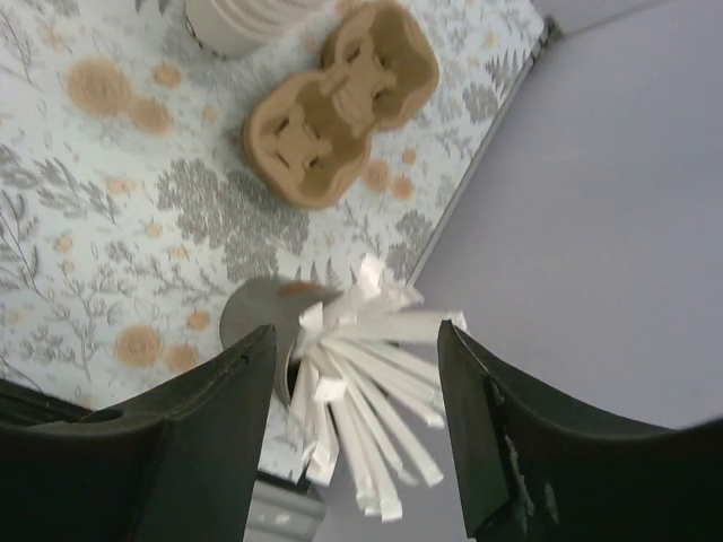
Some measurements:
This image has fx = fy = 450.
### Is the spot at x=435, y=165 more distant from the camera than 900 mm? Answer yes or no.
no

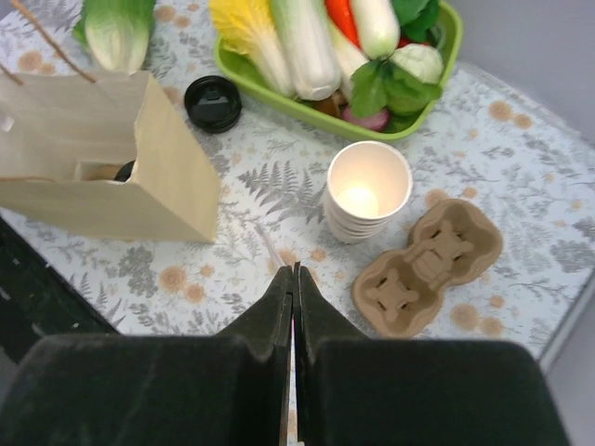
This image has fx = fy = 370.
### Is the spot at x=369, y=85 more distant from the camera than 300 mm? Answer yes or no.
yes

